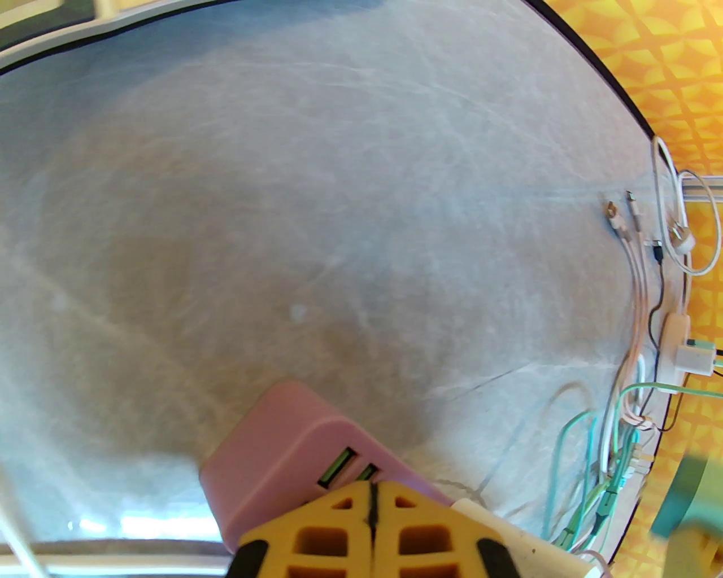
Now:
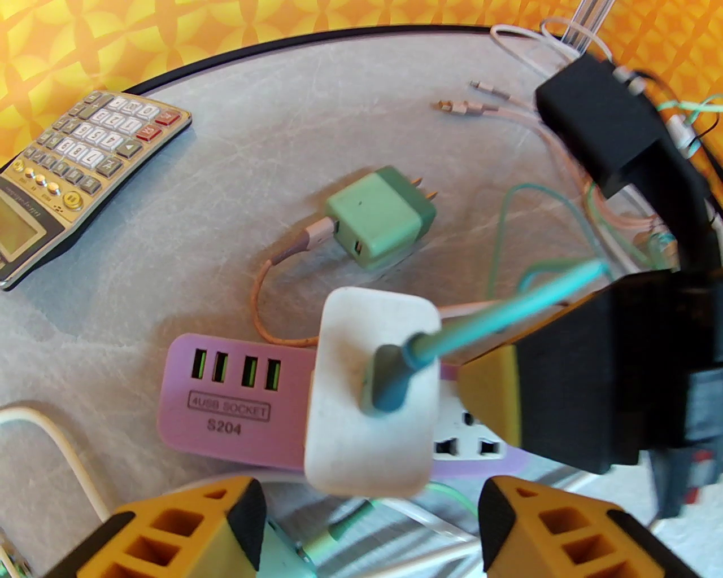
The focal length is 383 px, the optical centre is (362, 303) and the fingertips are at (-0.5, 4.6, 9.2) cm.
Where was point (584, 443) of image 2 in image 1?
out of view
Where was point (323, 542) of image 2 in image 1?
out of view
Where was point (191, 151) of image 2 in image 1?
[371, 26]
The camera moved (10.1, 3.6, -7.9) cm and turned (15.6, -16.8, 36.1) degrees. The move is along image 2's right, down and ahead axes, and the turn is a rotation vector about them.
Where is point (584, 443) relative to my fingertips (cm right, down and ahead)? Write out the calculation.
In image 1: out of view, so can't triangulate
Estimated depth ≈ 9.6 cm
Right of the camera ≈ 6.9 cm
Down from the camera ≈ 4.4 cm
Offset = (right, down, depth) − fingertips = (6.9, 4.4, 9.6) − (-0.5, 4.6, 9.2) = (7.4, -0.2, 0.4) cm
Between the fingers? no
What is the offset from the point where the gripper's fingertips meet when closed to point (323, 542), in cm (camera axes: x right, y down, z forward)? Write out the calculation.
In image 1: out of view, so can't triangulate
Estimated depth ≈ 13.6 cm
Right of the camera ≈ -1.6 cm
Down from the camera ≈ 10.1 cm
Offset = (right, down, depth) − fingertips = (-1.6, 10.1, 13.6) − (-0.5, 4.6, 9.2) = (-1.1, 5.5, 4.4) cm
Between the fingers? no
